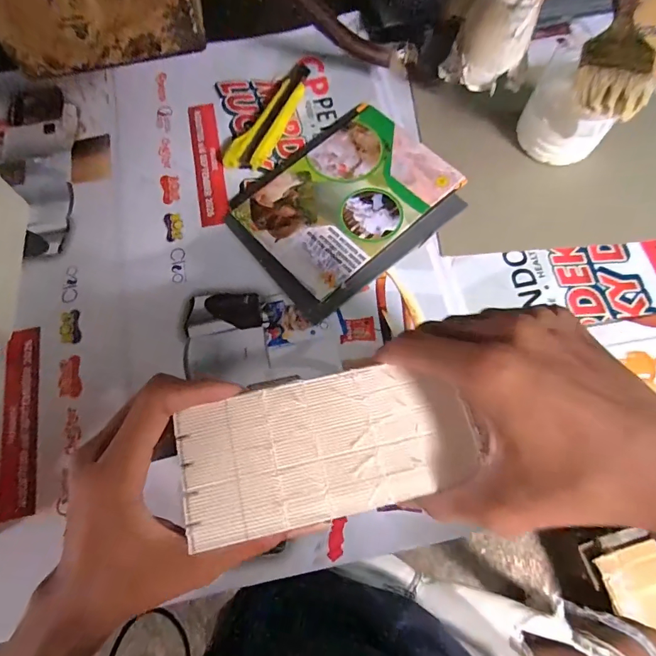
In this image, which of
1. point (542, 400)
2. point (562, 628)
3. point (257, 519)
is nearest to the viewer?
point (542, 400)

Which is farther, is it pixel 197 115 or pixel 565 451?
pixel 197 115

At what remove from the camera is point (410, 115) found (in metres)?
0.485

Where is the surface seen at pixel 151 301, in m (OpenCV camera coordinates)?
(-0.179, -0.027, 0.413)

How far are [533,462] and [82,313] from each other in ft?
1.363

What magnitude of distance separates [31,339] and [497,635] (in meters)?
0.596

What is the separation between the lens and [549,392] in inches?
6.42

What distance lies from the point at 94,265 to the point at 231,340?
17.3 centimetres

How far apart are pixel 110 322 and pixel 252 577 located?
0.271 meters

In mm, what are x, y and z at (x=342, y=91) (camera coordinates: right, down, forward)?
(18, -292, 502)

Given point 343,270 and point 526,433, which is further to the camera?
point 343,270

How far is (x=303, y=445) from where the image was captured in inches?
8.27

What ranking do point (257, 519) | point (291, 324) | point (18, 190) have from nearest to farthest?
point (257, 519), point (291, 324), point (18, 190)

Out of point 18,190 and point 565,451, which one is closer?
point 565,451

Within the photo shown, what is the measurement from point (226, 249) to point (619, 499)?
14.88 inches

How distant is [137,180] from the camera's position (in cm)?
46.0

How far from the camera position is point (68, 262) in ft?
1.405

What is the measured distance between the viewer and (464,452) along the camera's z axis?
0.672 feet

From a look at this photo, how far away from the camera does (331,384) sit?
22.1 cm

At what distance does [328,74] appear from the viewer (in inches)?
20.06

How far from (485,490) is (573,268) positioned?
32.1cm

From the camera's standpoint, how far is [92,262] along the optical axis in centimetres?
42.7

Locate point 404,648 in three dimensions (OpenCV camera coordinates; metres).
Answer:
(0.074, 0.311, 0.393)
